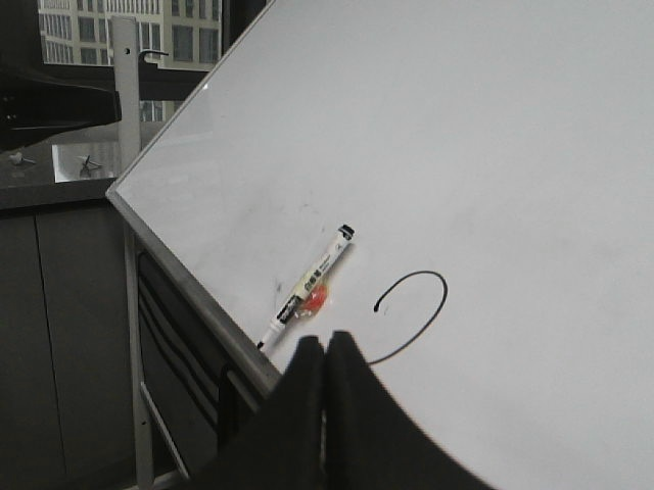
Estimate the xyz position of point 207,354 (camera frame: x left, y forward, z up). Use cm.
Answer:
(16.5, 67.4, -16.2)

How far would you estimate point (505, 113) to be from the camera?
448mm

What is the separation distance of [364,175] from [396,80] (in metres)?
0.134

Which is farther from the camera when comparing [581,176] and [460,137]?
[460,137]

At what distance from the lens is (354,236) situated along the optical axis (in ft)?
1.563

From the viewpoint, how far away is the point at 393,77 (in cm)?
57.9

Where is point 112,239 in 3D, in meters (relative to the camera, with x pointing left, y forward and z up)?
(0.439, 1.013, -0.010)

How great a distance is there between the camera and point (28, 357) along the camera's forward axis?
1003mm

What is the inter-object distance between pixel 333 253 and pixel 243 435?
0.383 metres

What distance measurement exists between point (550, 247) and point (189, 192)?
519 millimetres

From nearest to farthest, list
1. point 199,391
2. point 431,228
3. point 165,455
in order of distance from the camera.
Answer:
point 431,228 → point 199,391 → point 165,455

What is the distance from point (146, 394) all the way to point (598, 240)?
0.985 metres

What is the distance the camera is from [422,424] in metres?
0.337

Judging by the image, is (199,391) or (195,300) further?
(199,391)

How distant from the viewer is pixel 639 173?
0.345 metres

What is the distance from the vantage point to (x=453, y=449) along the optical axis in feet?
1.040

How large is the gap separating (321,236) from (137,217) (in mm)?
393

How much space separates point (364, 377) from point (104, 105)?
0.316 metres

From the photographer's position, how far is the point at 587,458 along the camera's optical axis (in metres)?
0.272

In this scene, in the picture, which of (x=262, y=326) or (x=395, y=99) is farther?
(x=395, y=99)

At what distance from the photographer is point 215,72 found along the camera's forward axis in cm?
91.4

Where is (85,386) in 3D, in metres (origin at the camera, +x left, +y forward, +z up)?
(0.529, 1.086, -0.327)

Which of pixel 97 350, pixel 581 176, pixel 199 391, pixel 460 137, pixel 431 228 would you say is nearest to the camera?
pixel 581 176
